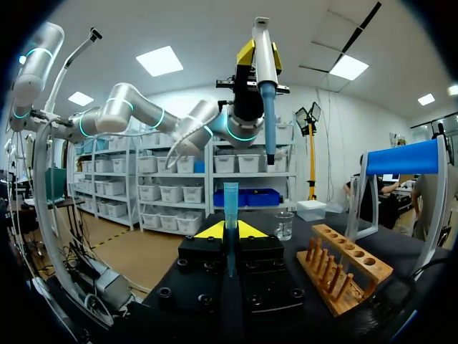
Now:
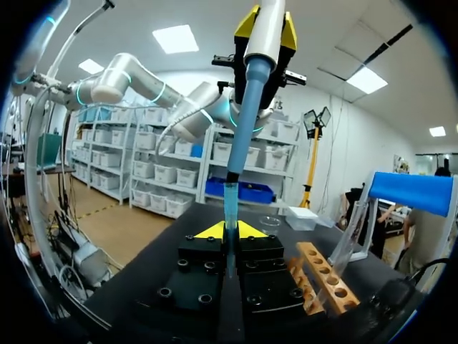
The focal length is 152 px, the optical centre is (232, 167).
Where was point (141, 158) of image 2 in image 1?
[145, 182]
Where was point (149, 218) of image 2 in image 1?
[163, 239]
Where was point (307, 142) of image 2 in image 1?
[303, 139]
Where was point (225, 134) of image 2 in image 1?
[223, 146]
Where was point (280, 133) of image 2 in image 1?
[275, 136]
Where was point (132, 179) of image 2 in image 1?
[139, 204]
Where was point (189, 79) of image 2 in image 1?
[179, 99]
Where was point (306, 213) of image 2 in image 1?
[315, 204]
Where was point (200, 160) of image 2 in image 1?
[203, 175]
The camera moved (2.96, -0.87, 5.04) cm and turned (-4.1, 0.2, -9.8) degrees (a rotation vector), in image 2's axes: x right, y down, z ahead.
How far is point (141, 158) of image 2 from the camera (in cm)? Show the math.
Match in image 1: (145, 182)
Lens distortion: too large to triangulate
Depth ≈ 246.8 cm
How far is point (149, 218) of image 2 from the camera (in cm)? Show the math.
Match in image 1: (163, 239)
Lens distortion: too large to triangulate
Depth ≈ 184.9 cm
